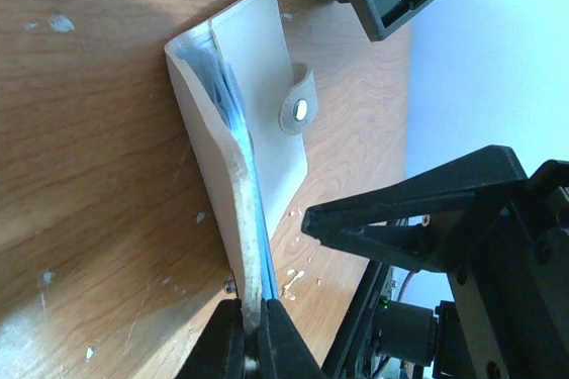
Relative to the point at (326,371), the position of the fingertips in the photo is higher.
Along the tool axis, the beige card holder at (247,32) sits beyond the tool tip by 9.7 centimeters.
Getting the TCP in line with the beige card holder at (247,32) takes 0.1 centimeters to the left and 5.9 centimeters up.
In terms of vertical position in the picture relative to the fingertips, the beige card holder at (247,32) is further up.
